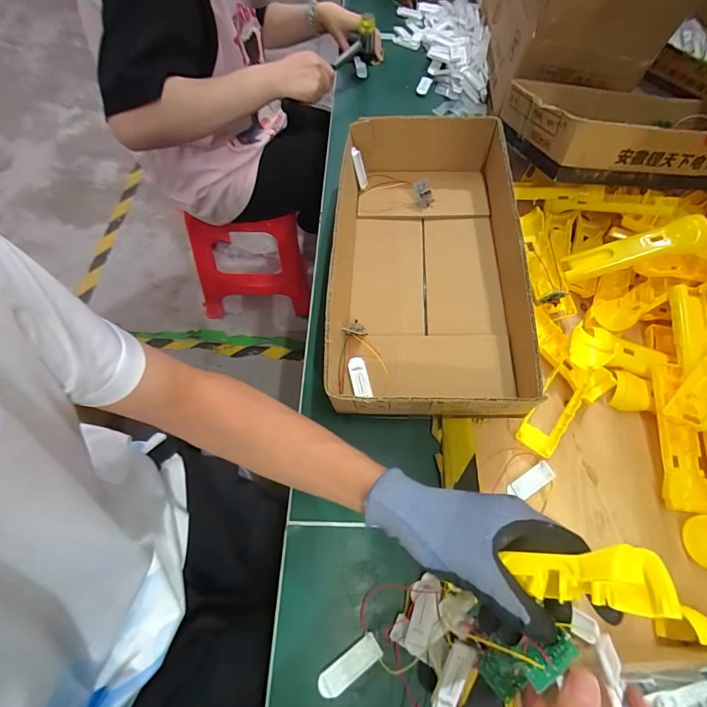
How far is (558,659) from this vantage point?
9.40 inches

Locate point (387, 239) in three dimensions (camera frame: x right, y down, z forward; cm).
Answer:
(5.5, -17.8, 57.7)

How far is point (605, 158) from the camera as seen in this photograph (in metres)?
0.443

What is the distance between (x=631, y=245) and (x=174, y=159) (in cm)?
80.7

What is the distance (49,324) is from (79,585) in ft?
0.682

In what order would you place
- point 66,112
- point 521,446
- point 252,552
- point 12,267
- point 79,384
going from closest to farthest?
point 12,267 → point 79,384 → point 521,446 → point 252,552 → point 66,112

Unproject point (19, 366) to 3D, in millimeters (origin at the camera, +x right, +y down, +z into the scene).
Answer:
(-205, 7, 246)

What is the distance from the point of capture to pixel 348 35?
0.745 meters

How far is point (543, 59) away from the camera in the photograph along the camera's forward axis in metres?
0.570

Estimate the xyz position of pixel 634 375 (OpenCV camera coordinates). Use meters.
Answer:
(0.354, 0.026, 0.463)

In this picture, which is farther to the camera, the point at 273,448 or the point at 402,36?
the point at 402,36

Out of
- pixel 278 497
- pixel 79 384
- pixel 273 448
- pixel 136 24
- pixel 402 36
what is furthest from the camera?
pixel 402 36

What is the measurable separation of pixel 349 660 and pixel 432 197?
1.830ft

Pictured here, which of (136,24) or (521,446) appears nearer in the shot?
(521,446)

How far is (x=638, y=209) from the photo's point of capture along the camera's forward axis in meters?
0.493

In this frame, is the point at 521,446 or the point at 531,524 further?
the point at 521,446

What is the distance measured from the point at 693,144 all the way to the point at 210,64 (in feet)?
2.401

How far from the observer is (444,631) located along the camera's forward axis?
34.5 centimetres

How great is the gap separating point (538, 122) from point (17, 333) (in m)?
0.592

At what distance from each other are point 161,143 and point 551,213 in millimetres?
624

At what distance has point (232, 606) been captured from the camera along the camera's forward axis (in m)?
0.449

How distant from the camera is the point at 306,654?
35.3cm

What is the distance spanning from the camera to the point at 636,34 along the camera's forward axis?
52.1 cm
